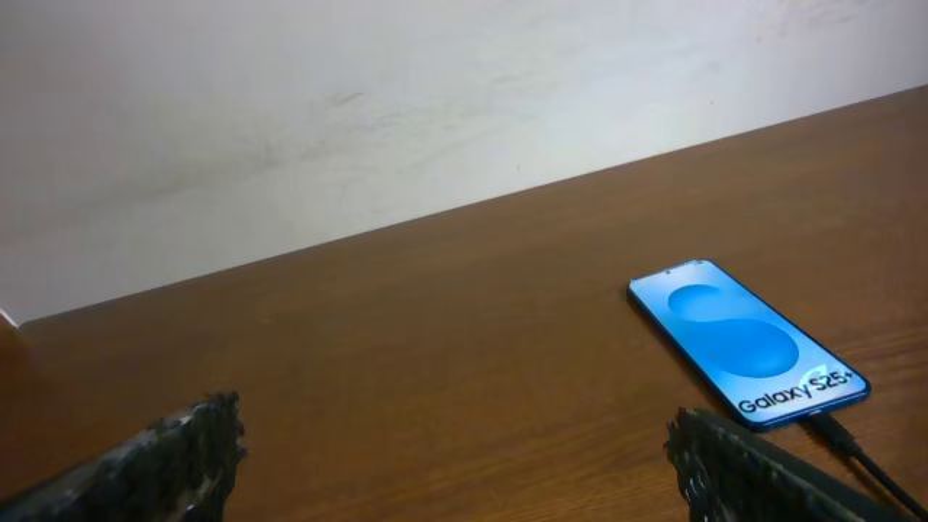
length estimate for the phone (inches): 6.2
depth reading for the phone (inches): 11.1
